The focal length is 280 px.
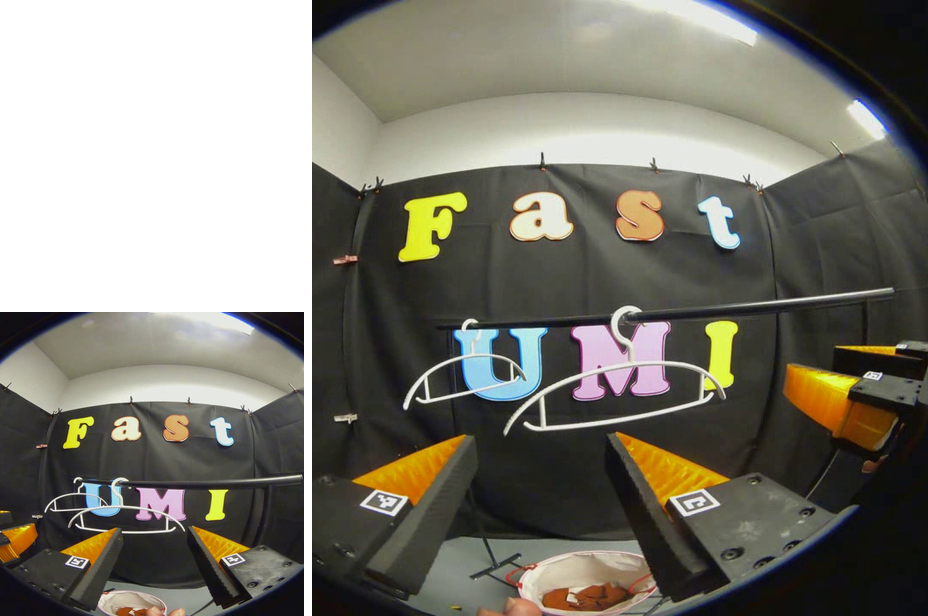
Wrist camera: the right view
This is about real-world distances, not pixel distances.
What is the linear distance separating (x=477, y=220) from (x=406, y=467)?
3.673ft

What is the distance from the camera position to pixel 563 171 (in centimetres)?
107.2

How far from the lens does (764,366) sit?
1.174 metres

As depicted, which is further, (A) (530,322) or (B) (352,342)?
(B) (352,342)

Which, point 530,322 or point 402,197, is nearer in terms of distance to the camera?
point 530,322

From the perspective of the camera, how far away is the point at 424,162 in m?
0.965

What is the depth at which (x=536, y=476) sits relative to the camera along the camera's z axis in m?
0.861

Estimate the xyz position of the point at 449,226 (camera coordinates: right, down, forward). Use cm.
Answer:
(-67.3, -39.0, 91.1)

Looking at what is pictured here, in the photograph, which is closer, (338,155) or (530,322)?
(530,322)

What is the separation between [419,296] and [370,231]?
48.0cm

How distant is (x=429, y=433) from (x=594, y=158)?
160.6 cm

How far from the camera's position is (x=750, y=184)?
4.274ft

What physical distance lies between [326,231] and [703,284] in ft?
5.379

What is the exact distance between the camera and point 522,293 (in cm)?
96.2

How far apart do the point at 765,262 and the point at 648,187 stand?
70.5 centimetres

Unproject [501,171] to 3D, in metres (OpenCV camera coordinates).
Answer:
(-0.492, -0.727, 1.029)

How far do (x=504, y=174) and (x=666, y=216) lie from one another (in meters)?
0.758

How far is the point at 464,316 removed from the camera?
888mm

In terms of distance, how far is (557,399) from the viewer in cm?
92.1

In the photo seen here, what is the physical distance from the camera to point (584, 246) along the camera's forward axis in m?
1.045

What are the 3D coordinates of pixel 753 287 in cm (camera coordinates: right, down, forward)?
(65.7, -10.7, 120.6)
